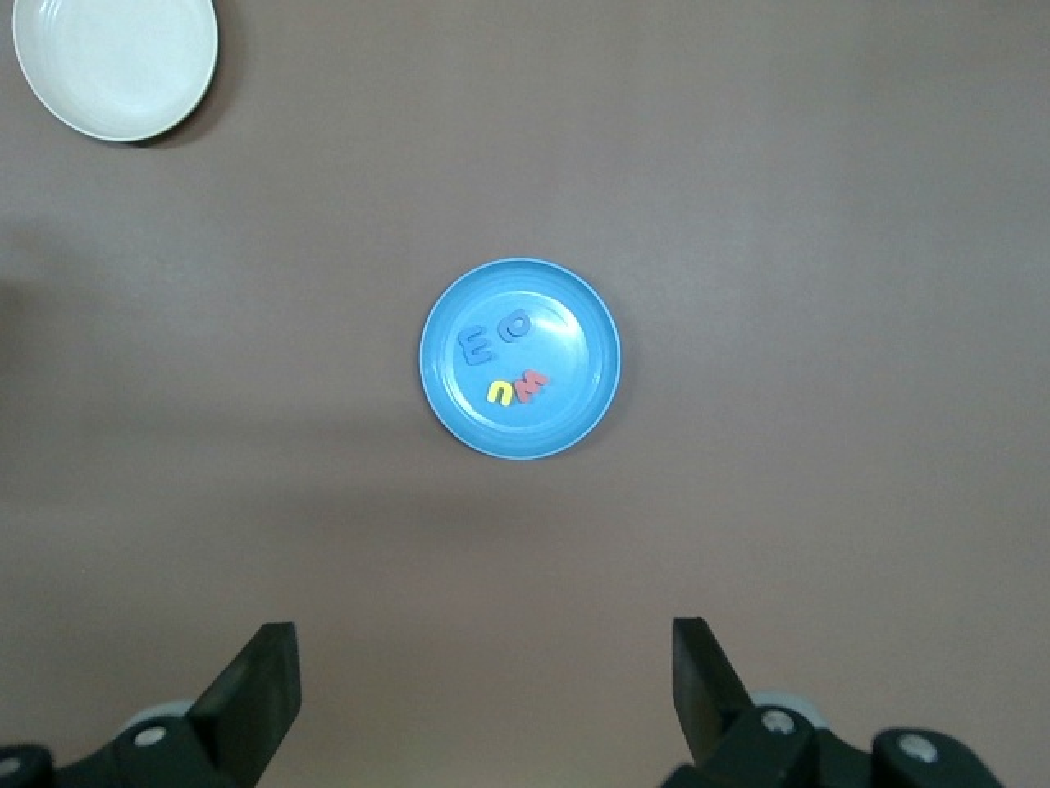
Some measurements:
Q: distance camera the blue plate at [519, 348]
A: about 638 millimetres
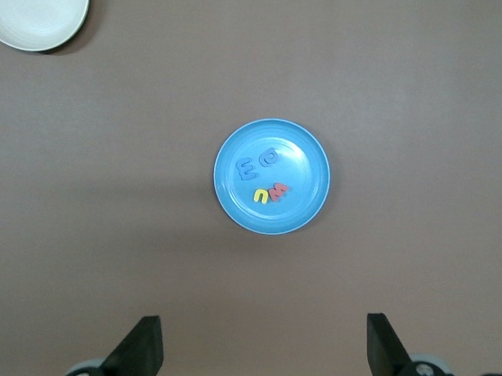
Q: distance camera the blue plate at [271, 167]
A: about 605 millimetres
